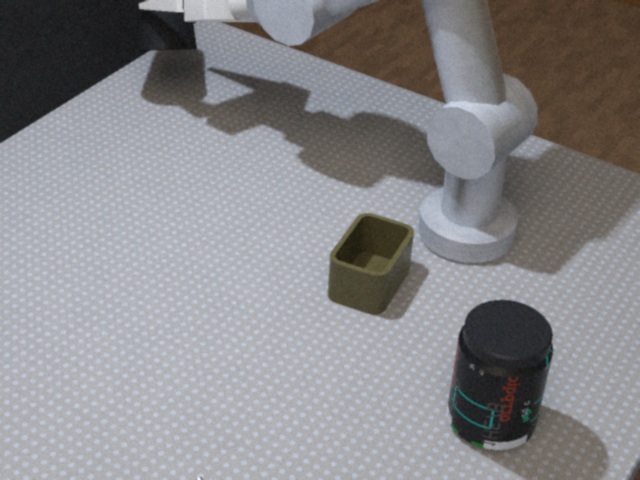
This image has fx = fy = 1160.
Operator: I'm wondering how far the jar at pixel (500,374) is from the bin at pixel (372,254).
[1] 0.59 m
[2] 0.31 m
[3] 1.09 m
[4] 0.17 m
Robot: 2
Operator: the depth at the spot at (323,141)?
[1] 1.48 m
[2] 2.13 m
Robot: 1
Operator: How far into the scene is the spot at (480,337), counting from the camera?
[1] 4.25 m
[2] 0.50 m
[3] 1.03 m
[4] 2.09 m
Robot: 3
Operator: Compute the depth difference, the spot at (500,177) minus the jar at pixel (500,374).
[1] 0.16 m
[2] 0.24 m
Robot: 2
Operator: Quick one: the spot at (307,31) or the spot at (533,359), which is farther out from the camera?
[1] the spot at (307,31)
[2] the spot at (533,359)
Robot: 1
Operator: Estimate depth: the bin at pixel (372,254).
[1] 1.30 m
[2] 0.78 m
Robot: 1
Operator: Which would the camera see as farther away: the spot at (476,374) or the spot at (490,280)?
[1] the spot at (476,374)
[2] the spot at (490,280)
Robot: 2
